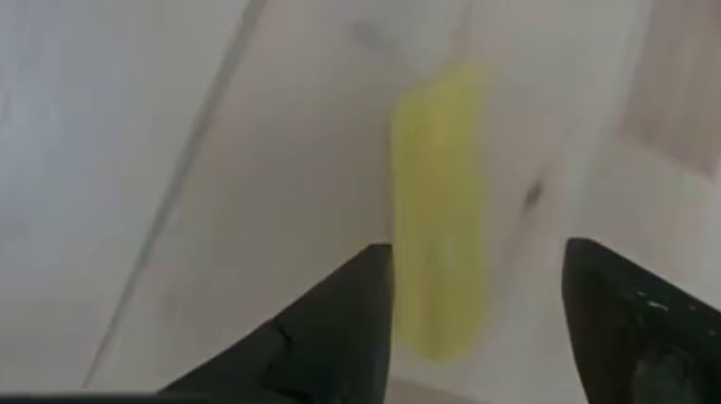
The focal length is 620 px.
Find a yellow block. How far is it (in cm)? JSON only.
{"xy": [435, 126], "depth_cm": 14.5}
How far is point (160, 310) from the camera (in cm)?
12.0
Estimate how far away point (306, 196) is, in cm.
13.2
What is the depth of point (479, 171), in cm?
14.9
